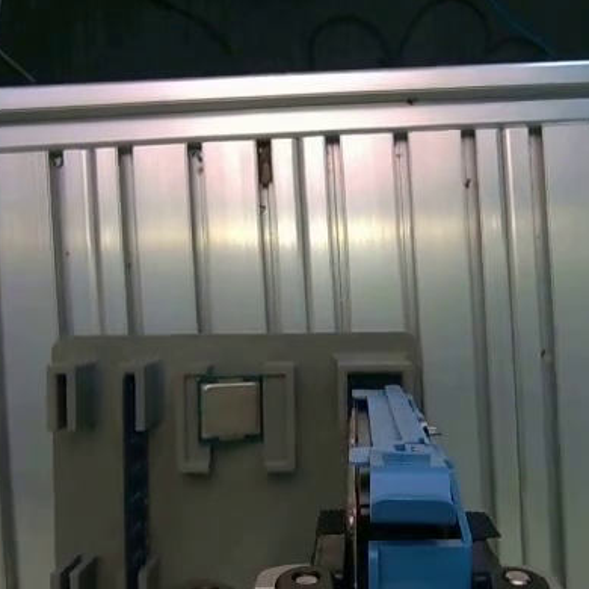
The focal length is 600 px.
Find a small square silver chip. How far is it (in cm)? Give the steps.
Location: (231, 410)
Edge pixels: (230, 379), (230, 440)
Apparent size = 440 - 379 = 61 px
Real size ≈ 3.3 cm
Distance = focal length * real size / apparent size = 600 * 3.3 / 61 = 32.5 cm
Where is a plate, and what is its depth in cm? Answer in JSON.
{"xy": [109, 361], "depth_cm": 33.6}
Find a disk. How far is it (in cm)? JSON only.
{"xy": [402, 458], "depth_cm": 14.6}
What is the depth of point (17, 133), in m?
0.341
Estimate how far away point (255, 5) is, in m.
1.186
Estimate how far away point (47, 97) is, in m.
0.340
